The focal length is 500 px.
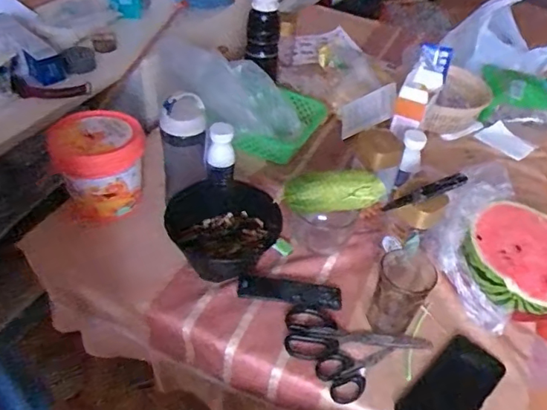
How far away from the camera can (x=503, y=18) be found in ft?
3.982

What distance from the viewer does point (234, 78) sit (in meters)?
0.958

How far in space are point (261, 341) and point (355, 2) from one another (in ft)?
6.381

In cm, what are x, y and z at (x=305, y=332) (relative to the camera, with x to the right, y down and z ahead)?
(4.3, 17.1, 67.9)

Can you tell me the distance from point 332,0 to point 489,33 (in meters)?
0.924

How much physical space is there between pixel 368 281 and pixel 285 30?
24.64 inches

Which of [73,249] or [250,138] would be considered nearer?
[73,249]

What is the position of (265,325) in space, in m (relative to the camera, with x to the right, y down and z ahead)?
(-0.011, 0.163, 0.682)

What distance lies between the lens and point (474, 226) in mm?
699

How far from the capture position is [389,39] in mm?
1388

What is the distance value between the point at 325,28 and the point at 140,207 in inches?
33.64

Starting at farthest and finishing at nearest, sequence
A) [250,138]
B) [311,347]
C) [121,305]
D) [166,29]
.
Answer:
[166,29] > [250,138] > [121,305] > [311,347]

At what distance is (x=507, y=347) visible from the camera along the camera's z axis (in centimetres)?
68.4

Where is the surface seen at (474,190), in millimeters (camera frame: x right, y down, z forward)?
(295, -21, 741)

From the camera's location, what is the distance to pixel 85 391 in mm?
1040

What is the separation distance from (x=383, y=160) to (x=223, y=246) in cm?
27.8

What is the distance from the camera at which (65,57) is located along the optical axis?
2.992 ft

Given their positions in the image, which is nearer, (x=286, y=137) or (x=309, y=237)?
(x=309, y=237)

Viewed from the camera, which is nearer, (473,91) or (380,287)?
(380,287)

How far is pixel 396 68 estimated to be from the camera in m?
1.139

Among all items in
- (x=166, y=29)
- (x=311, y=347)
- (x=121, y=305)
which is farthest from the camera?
(x=166, y=29)

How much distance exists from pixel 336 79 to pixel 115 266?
626mm

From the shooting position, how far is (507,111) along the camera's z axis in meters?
1.084
